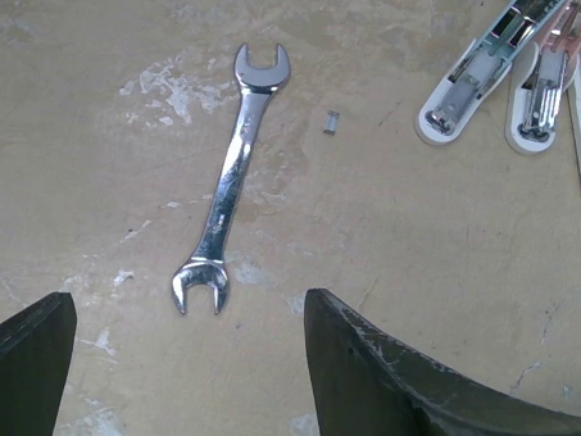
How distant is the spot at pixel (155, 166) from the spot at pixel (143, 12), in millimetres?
103 millimetres

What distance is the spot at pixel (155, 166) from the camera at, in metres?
0.326 metres

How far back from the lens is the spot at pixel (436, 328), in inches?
13.1 inches

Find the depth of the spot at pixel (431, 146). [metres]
0.352 metres

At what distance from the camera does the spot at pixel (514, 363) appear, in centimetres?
33.6 centimetres

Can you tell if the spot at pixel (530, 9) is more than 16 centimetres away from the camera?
yes

